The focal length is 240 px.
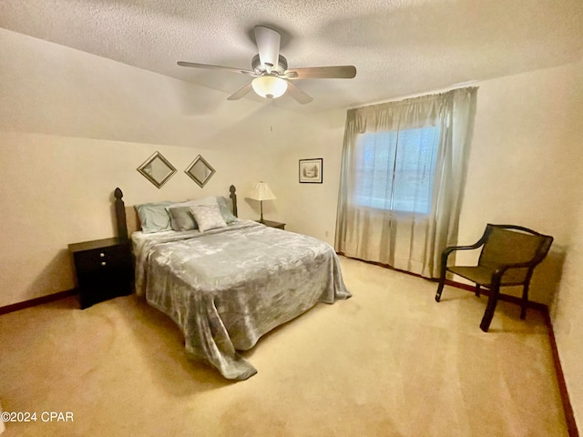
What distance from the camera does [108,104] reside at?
2.35 metres

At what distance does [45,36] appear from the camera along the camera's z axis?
66.2 inches

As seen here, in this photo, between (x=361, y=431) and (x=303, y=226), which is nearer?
(x=361, y=431)

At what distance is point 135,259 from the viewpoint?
2701 millimetres

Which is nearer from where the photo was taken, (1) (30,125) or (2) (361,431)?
(2) (361,431)

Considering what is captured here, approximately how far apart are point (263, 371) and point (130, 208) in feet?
8.32

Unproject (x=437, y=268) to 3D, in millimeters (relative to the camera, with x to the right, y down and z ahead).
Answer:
(1797, 610, 2920)

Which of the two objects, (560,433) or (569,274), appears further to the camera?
(569,274)

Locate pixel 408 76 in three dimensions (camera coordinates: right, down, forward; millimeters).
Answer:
(1163, -1416, 2359)

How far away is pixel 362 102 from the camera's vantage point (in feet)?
10.7

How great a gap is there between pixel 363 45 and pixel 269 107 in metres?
1.77

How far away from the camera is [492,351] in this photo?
5.98 feet

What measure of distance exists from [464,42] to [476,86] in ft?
3.38

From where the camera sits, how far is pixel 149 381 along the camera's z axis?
157cm

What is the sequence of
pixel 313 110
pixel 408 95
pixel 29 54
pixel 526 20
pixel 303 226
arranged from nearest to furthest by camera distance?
pixel 526 20, pixel 29 54, pixel 408 95, pixel 313 110, pixel 303 226

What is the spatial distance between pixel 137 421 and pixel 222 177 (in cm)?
313

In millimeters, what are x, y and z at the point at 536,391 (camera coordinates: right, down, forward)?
(1543, 1091, 1493)

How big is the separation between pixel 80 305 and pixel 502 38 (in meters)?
4.31

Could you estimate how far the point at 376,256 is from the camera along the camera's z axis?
11.5 ft

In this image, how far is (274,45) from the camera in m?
1.64

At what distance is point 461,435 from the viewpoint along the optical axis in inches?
49.1

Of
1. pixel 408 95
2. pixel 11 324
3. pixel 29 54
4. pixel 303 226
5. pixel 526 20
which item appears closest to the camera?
pixel 526 20

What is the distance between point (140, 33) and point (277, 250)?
6.31 feet
